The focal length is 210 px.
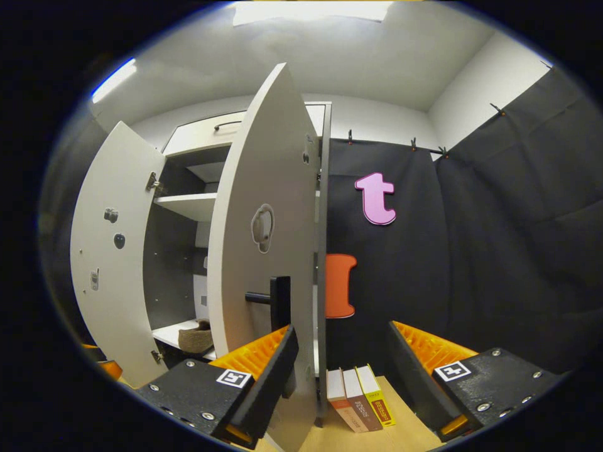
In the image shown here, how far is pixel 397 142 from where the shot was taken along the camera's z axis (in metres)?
1.419

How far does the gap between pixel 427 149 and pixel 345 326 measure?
110.0 centimetres

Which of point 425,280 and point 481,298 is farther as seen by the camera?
point 425,280

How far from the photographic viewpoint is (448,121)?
1207mm

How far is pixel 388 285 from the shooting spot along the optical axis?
0.710 meters

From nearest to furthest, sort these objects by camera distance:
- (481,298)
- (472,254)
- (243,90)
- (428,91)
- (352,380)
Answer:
(352,380), (481,298), (472,254), (428,91), (243,90)

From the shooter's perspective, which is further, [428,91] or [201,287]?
[428,91]

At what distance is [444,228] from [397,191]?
0.968 feet

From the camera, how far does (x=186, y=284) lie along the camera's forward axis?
670mm

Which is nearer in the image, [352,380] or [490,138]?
[352,380]

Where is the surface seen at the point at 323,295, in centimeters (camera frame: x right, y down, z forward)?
(3.5, 14.0, 33.5)

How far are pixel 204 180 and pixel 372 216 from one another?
2.400 ft

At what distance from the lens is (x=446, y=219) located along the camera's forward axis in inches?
29.23

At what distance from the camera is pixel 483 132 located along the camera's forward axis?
54.2 centimetres

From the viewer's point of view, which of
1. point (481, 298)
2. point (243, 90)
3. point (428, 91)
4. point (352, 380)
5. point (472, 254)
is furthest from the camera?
point (243, 90)

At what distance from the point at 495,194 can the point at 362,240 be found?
60.6 centimetres

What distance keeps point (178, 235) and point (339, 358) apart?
2.708ft

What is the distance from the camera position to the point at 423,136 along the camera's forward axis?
1417 millimetres

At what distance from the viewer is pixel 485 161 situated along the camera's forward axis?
1.748ft

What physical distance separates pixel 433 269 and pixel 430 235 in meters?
0.169

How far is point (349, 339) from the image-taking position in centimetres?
66.5

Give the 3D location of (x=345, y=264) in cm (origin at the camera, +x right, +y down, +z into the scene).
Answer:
(17.6, 17.8, 78.1)

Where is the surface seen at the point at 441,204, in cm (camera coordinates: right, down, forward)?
(63.4, -12.0, 75.4)
